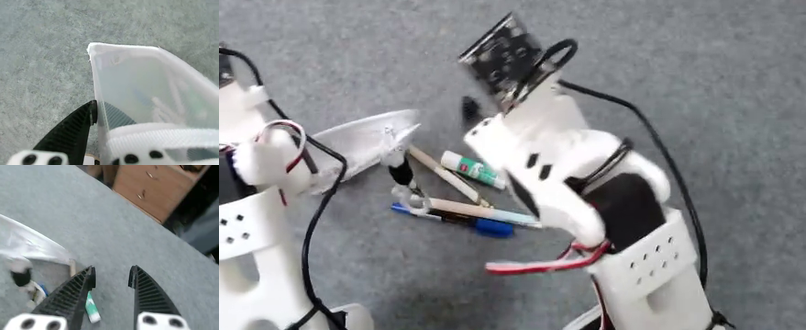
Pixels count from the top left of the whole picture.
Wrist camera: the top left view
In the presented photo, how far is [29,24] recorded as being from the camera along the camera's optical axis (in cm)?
25.1

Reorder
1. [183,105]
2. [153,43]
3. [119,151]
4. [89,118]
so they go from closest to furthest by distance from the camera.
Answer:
1. [119,151]
2. [89,118]
3. [183,105]
4. [153,43]

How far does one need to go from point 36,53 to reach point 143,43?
0.589 feet

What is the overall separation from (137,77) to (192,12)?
0.515 ft

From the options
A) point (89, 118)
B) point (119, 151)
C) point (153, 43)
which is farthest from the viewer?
point (153, 43)

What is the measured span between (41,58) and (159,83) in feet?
0.638

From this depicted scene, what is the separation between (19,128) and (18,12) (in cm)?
18.7

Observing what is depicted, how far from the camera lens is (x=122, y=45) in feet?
0.855

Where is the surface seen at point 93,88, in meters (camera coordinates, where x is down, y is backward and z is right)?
(0.012, -0.268, -0.021)

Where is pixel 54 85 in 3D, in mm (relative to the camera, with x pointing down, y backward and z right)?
(7, -263, -85)

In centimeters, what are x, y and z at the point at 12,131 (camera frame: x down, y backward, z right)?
(8.5, -26.2, -15.7)

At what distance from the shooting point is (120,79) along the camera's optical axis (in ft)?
0.784

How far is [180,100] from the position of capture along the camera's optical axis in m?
0.243

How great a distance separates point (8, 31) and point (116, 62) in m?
0.180

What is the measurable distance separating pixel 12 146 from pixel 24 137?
0.025 metres

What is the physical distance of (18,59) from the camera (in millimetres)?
254

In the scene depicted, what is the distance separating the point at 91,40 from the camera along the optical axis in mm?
262

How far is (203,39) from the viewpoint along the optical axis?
11.02 inches

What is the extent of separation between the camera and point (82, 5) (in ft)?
0.841

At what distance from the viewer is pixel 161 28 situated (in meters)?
0.271

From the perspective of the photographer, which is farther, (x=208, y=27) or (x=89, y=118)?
(x=208, y=27)

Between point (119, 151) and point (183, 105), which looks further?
point (183, 105)

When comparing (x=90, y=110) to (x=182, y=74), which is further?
(x=182, y=74)
